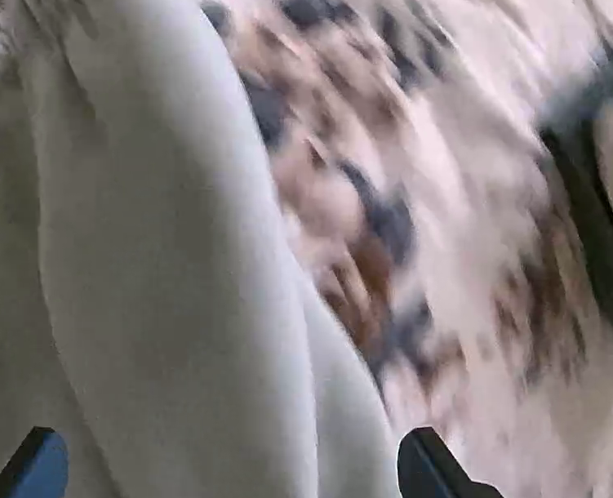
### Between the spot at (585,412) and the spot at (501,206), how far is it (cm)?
~31.7 centimetres

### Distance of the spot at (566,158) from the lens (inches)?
The camera is 16.9 inches from the spot at (566,158).

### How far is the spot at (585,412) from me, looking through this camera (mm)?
512 millimetres from the camera.

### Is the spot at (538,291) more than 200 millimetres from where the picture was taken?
yep

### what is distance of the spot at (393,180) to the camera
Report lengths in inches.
12.4 inches, roughly.

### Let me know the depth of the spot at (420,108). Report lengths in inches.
The camera is 13.0 inches from the spot at (420,108).

